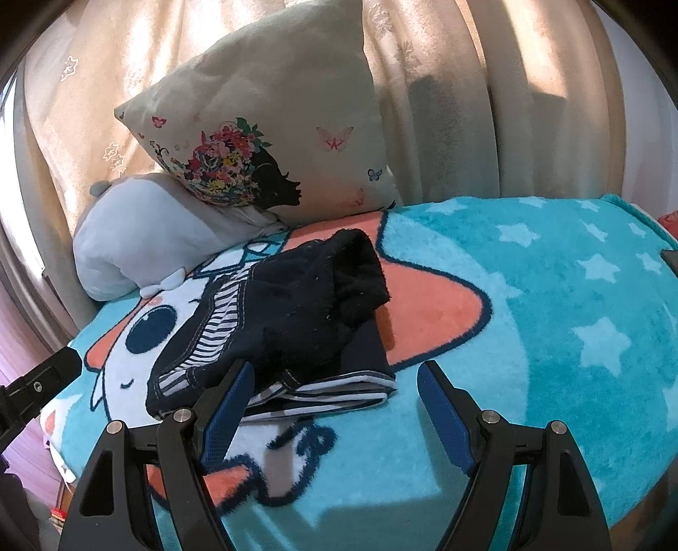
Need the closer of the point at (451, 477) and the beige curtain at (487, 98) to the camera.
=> The point at (451, 477)
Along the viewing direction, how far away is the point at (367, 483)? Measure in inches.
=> 4.2 in
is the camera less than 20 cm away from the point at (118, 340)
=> No
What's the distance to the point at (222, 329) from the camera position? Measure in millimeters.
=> 179 mm
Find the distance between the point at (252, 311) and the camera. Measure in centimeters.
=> 17.4 cm
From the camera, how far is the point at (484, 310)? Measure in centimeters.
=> 17.7 cm
